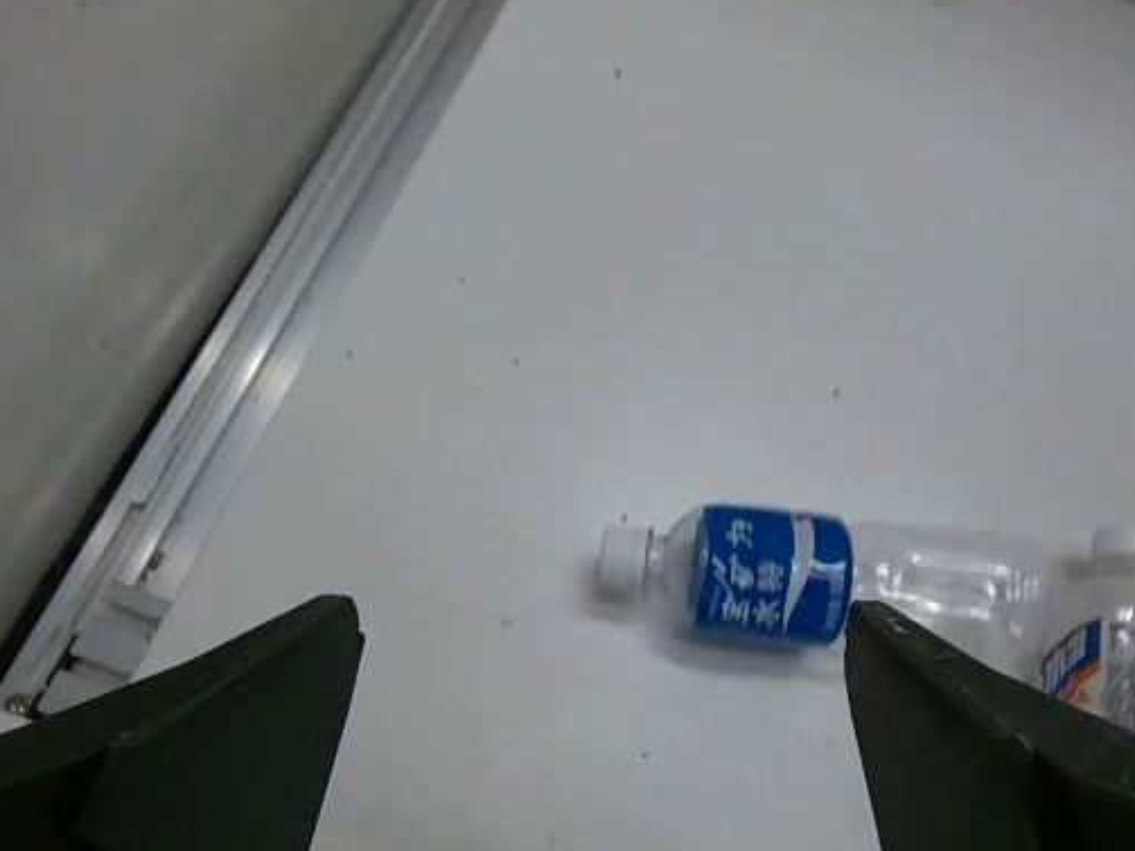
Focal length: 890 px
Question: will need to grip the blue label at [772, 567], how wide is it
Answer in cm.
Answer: 6.9 cm.

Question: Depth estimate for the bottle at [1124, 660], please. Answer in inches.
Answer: 15.6 in.

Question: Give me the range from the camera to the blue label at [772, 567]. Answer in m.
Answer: 0.394 m.

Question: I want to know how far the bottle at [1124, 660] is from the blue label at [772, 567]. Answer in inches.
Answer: 6.5 in.

